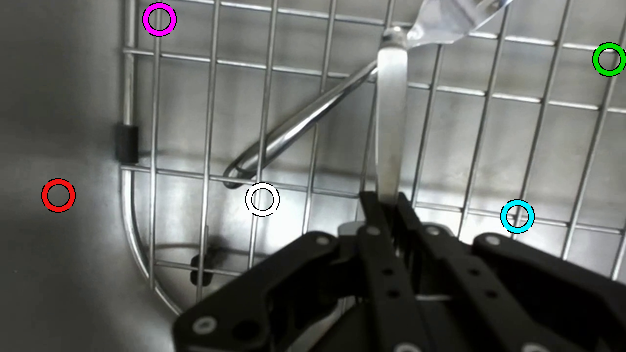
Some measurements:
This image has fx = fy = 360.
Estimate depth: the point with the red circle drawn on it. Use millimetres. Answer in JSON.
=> {"result_mm": 163}
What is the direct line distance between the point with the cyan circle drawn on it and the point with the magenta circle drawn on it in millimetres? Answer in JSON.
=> {"result_mm": 205}
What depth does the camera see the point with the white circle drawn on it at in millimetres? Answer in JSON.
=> {"result_mm": 206}
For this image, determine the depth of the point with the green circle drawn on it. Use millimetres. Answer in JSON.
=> {"result_mm": 185}
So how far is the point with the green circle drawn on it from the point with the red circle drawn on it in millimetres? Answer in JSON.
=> {"result_mm": 277}
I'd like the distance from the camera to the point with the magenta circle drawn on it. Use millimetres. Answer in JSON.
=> {"result_mm": 172}
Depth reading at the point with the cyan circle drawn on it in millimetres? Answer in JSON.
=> {"result_mm": 188}
